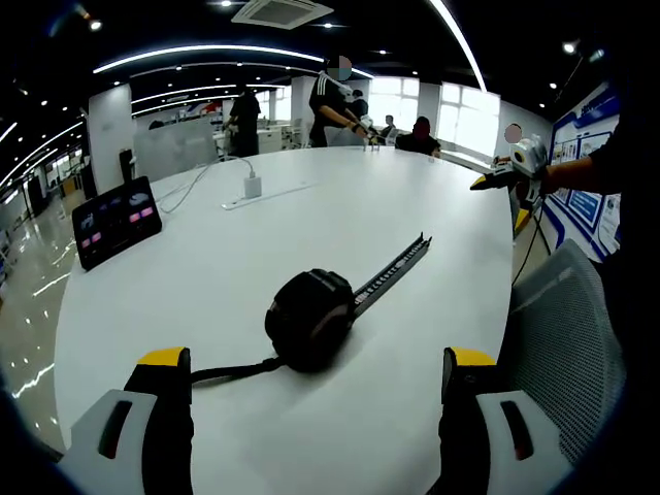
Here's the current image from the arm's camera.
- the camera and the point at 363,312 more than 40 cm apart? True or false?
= false
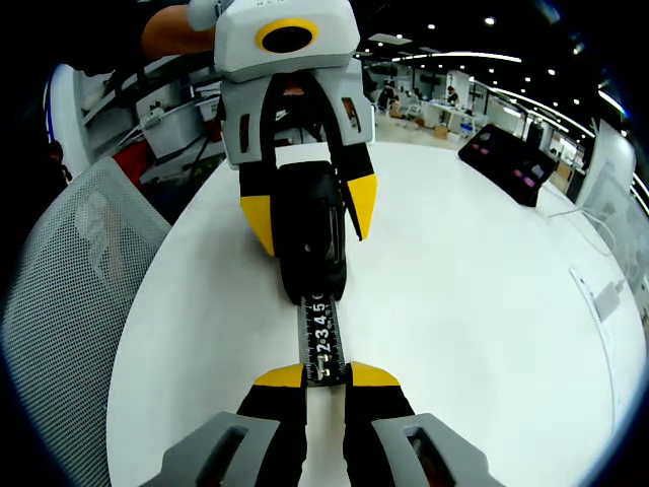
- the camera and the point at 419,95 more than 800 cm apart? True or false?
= false
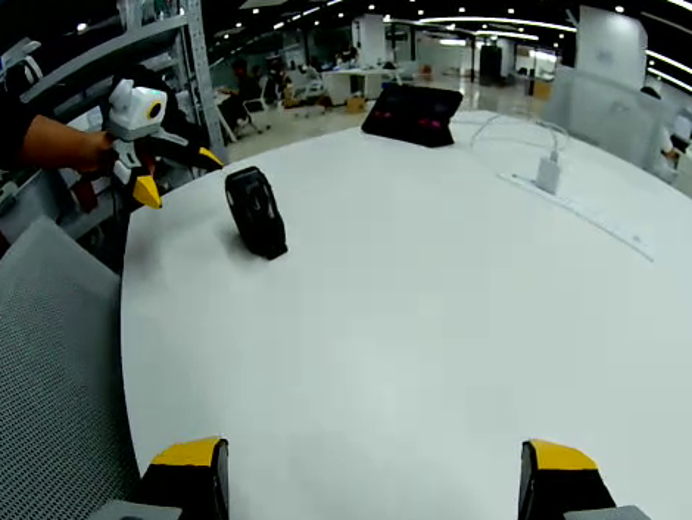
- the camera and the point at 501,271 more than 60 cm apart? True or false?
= false
